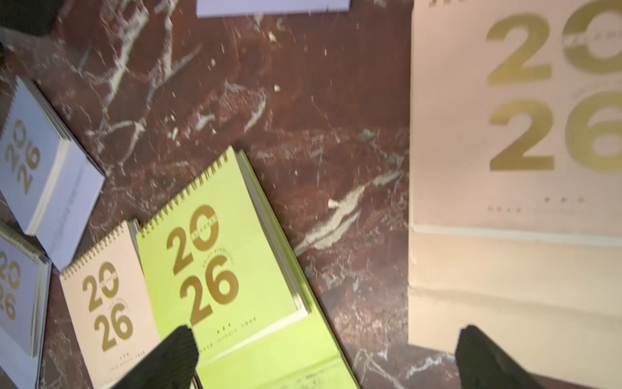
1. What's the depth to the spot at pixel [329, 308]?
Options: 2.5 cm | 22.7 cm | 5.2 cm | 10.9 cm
22.7 cm
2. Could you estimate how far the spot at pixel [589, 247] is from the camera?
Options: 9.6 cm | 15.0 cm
15.0 cm
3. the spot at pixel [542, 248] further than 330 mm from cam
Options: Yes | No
No
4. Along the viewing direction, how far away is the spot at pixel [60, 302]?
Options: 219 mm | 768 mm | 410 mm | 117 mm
410 mm
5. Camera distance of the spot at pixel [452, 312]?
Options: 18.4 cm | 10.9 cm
18.4 cm
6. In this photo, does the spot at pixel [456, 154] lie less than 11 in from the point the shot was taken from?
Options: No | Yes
Yes
